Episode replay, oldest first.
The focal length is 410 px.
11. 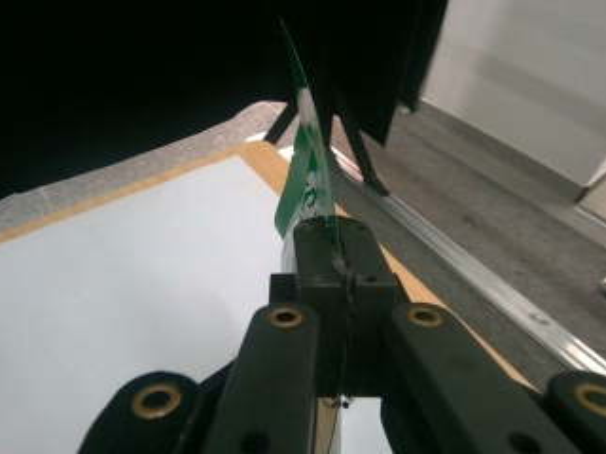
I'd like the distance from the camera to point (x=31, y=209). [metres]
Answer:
roughly 1.39 m
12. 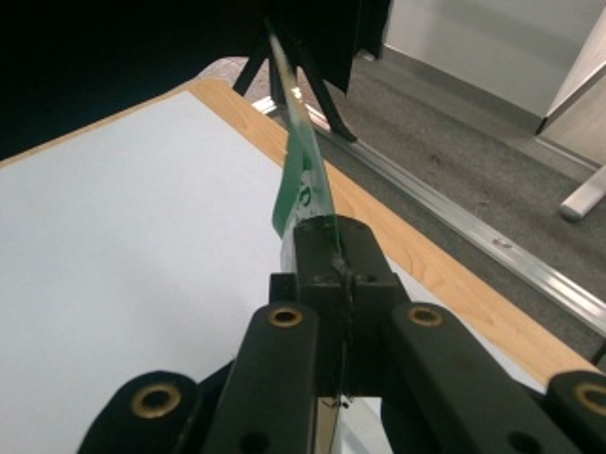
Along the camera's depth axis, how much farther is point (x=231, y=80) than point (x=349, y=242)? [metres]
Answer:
roughly 1.62 m
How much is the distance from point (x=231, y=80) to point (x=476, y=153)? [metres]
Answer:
roughly 1.01 m
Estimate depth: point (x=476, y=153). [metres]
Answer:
roughly 1.44 m
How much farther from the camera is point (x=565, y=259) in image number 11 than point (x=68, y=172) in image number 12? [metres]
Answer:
0.81 m
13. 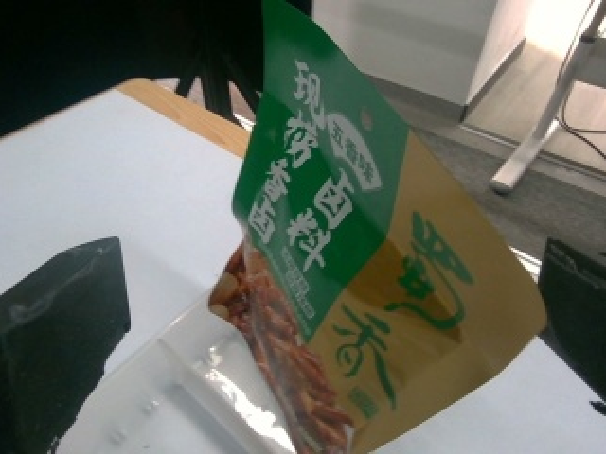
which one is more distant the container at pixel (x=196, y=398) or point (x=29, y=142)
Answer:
point (x=29, y=142)
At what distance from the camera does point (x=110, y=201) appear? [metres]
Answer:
roughly 0.43 m
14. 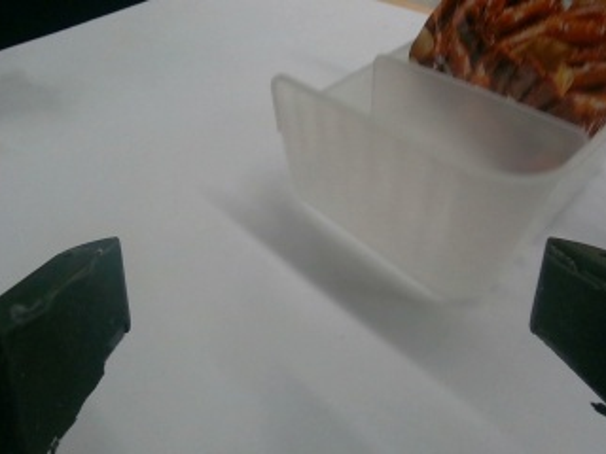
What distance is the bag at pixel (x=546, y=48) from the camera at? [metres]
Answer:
roughly 0.22 m
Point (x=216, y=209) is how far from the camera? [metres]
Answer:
roughly 0.26 m
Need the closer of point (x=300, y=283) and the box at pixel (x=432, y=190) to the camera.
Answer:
the box at pixel (x=432, y=190)
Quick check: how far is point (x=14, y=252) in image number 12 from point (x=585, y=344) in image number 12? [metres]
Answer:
roughly 1.20 m
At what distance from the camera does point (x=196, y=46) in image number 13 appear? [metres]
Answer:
roughly 1.46 m
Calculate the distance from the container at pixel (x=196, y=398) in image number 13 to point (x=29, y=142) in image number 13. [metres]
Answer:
roughly 0.40 m
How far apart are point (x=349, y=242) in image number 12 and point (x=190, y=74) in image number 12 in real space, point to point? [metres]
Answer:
roughly 1.49 m
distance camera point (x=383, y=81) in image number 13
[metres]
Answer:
roughly 1.72 m
